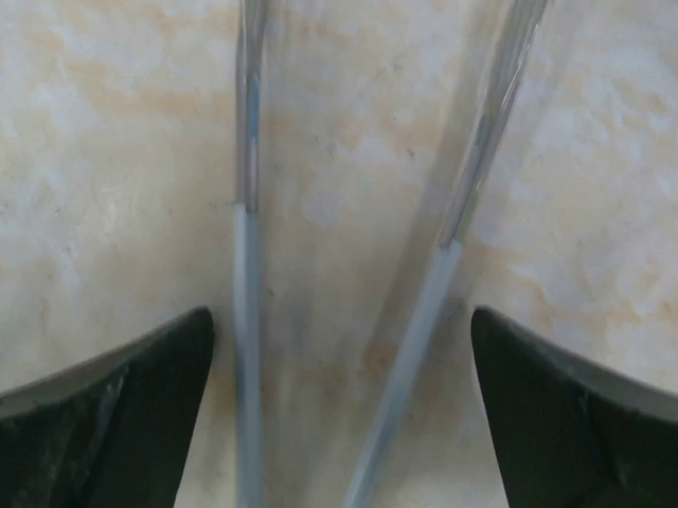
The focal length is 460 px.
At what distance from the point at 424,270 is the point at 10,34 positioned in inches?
6.54

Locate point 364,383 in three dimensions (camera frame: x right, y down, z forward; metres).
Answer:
(0.009, 0.043, 0.152)

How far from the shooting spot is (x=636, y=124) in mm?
166

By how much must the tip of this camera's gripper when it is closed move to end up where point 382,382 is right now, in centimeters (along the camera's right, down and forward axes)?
(1.4, 2.2, 0.4)

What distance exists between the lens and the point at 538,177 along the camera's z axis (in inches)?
6.40

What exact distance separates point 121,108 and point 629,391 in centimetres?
17.0

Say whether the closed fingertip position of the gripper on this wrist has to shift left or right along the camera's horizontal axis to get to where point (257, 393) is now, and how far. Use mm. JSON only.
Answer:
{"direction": "left", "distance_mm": 28}

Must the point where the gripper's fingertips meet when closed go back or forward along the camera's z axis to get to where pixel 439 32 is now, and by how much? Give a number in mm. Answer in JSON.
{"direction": "forward", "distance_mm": 19}

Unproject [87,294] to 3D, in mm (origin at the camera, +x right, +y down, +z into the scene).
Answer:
(-83, 14, 153)

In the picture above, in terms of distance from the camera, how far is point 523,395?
0.10m

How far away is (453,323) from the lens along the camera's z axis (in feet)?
0.51

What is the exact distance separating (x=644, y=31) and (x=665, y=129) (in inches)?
1.56

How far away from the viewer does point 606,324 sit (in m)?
0.16

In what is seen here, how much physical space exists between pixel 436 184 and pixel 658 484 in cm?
11.6

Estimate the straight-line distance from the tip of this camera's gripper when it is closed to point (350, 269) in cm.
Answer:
1.8

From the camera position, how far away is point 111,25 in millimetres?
164

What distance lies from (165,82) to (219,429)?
0.394 feet

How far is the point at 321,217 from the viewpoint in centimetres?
15.8

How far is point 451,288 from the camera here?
157mm

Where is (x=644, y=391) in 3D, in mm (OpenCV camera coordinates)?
(60, 27, 86)

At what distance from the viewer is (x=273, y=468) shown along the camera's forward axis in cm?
14.8

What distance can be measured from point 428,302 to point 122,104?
0.414 ft
